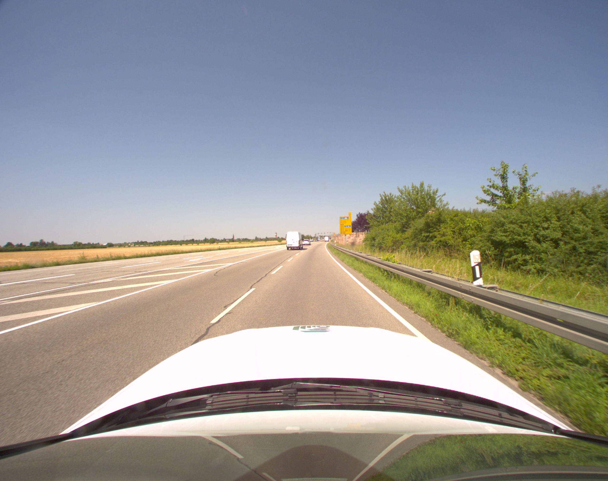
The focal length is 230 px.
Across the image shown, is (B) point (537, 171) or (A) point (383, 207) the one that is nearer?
(B) point (537, 171)

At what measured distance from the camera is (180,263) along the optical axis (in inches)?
611

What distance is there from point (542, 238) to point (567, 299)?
3026 millimetres

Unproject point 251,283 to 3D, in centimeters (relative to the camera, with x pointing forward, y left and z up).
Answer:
(817, 206, -156)

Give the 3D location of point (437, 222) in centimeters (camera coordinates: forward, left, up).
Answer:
(1389, -788, 100)

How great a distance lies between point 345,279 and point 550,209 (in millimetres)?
7280

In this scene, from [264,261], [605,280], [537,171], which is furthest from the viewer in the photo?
[264,261]

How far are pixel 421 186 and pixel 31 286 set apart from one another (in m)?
23.9

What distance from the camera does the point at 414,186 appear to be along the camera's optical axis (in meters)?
20.5

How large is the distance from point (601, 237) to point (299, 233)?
95.5ft

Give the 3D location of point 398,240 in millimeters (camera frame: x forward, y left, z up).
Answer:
(19975, -7926, -121)

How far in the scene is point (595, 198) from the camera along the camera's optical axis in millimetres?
6985

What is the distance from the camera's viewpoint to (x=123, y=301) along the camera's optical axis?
5808 millimetres

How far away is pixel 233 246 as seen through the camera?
5150 centimetres

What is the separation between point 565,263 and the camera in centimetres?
662

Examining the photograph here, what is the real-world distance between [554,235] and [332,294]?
692 centimetres

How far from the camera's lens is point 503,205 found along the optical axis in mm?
8702

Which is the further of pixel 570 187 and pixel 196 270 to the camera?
pixel 196 270

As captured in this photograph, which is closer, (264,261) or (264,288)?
(264,288)

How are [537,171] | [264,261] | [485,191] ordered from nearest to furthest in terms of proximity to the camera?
1. [537,171]
2. [485,191]
3. [264,261]

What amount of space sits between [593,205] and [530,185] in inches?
157

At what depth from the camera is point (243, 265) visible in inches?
539

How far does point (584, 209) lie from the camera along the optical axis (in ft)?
22.2
